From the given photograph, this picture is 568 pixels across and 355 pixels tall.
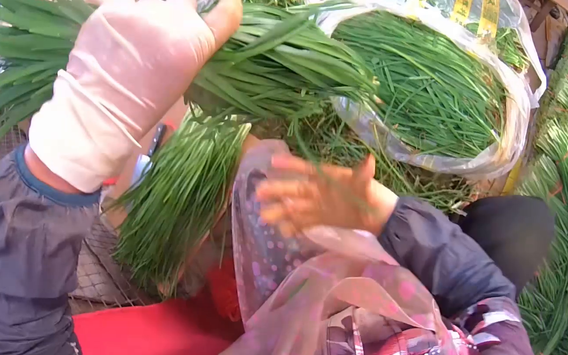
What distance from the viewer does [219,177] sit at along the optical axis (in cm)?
57.4

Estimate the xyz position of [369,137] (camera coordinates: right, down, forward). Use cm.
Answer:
(19.5, -9.3, 59.0)

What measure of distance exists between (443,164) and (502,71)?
31.8 centimetres

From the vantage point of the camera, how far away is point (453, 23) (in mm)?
548

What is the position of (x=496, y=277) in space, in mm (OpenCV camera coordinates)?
(249, 114, 224)

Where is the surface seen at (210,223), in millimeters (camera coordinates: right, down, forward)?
(-164, 101, 581)

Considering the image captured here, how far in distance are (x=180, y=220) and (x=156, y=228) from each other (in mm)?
69

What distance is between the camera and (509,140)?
1.558ft

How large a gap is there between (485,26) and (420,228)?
28.92 inches

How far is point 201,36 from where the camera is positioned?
128mm

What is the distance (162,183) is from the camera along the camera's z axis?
1.909 ft

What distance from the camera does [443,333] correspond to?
0.17 metres

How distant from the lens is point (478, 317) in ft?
0.65

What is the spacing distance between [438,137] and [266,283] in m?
0.50

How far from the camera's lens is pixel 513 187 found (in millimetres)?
633

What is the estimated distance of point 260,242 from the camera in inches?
17.28

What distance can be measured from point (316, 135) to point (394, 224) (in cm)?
49.3
